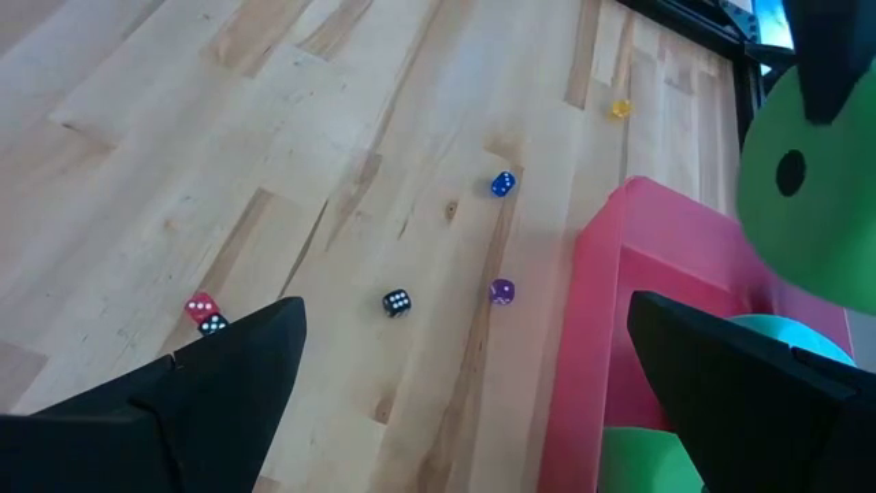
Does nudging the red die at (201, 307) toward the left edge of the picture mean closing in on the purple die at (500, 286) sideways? No.
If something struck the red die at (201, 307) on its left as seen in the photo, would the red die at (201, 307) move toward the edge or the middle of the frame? The middle.
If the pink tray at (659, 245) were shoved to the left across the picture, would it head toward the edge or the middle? The middle.
